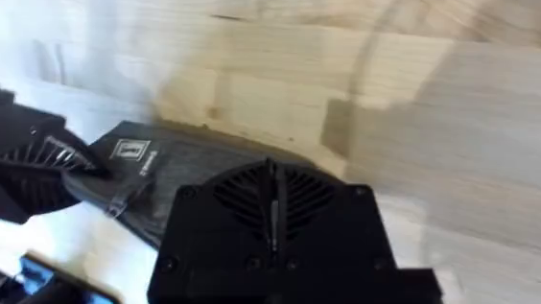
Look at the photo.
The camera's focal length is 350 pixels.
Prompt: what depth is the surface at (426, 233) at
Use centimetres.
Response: 28.0 cm

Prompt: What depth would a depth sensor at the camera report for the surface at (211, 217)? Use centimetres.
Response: 13.3 cm

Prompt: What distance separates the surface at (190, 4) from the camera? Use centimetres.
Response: 30.2 cm

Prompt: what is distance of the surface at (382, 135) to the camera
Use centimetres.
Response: 27.0 cm

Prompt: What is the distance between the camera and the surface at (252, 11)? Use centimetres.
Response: 28.1 cm

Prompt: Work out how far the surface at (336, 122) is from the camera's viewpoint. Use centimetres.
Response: 28.2 cm

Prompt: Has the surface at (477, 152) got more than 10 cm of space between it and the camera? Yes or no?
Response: Yes

